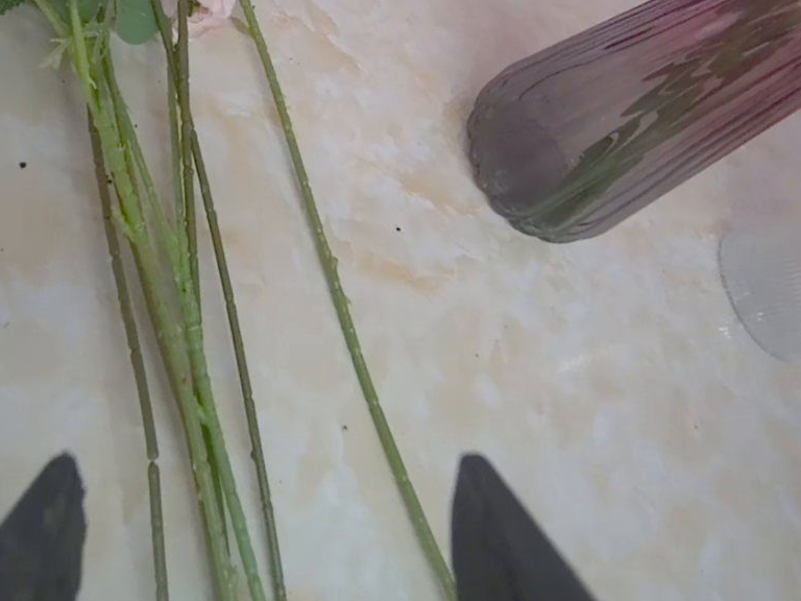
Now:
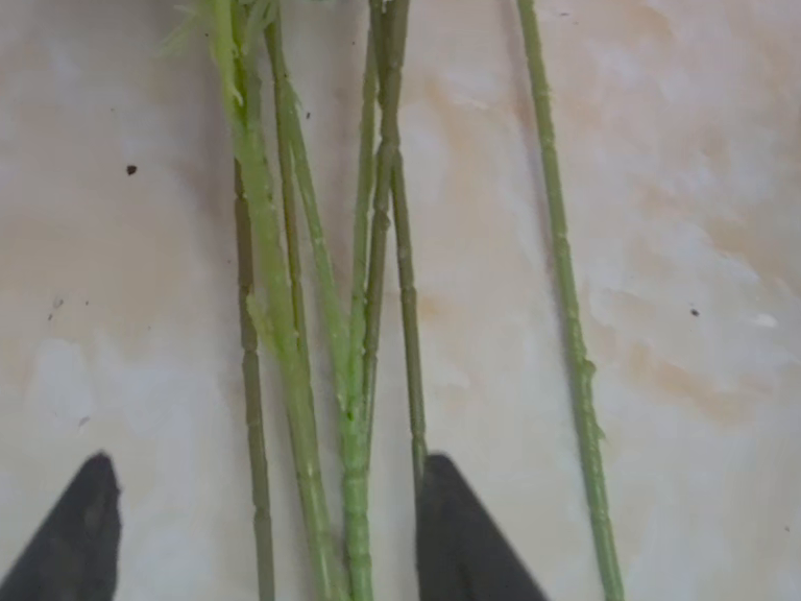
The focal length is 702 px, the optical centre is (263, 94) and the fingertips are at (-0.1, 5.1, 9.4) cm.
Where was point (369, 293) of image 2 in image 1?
[187, 217]
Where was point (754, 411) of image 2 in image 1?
[445, 286]
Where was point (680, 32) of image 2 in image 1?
[363, 66]
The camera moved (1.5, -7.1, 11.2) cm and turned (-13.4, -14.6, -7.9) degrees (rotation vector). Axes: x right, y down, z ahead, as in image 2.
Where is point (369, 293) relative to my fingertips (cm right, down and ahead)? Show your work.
Match in image 1: (187, 217)
Lens distortion: small
With the camera's turn undone = (187, 217) rotated by (13.4, 14.6, 7.9) degrees = (362, 52)
Shift in y = 52 - 293 = -241 px
Pixels from centre = 52 - 94 = -42 px
Depth = (focal length * move down - pixels from centre * move ahead) / shift = (702 * (-7.1) - (-42) * 11.2) / (-241) = (-4984.2 - (-470.4)) / (-241) = -4513.8 / (-241) = 18.7 cm
Right of the camera ~ 2.8 cm
Down from the camera ~ 5.0 cm
From the fingertips = (right, down, depth) - fingertips = (2.8, 5.0, 18.7) - (-0.1, 5.1, 9.4) = (2.9, -0.1, 9.3) cm
Between the fingers? no
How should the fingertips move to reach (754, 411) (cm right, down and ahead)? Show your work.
Match in image 1: (445, 286)
Lens distortion: small
With the camera's turn undone = (445, 286) rotated by (13.4, 14.6, 7.9) degrees = (622, 164)
Shift in y = 164 - 411 = -247 px
Pixels from centre = 164 - 94 = 70 px
Depth = (focal length * move down - pixels from centre * move ahead) / shift = (702 * (-7.1) - 70 * 11.2) / (-247) = (-4984.2 - 784) / (-247) = -5768.2 / (-247) = 23.4 cm
Right of the camera ~ 16.5 cm
Down from the camera ~ 9.8 cm
From the fingertips = (right, down, depth) - fingertips = (16.5, 9.8, 23.4) - (-0.1, 5.1, 9.4) = (16.6, 4.7, 14.0) cm
Between the fingers? no
